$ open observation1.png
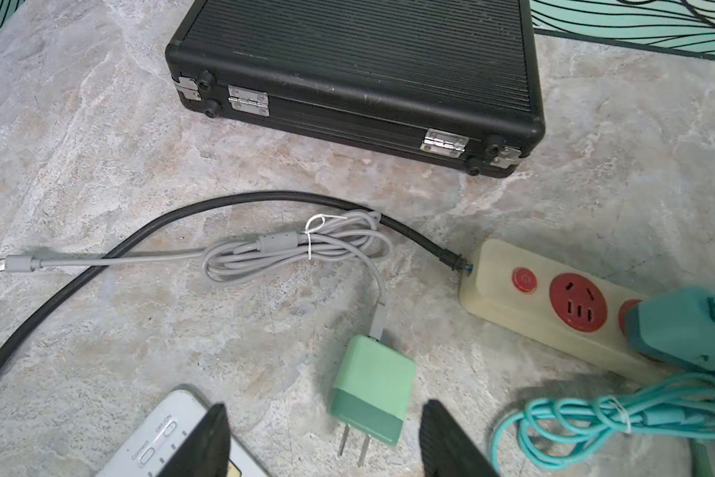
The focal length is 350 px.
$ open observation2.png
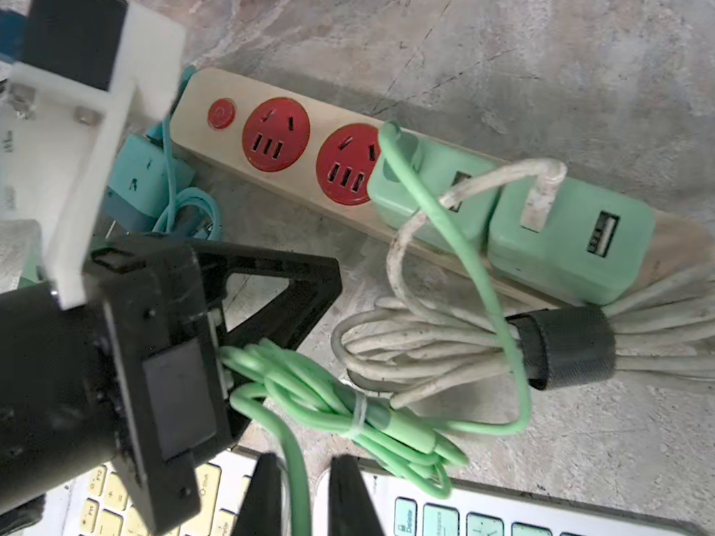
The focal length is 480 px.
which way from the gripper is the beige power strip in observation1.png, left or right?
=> Right.
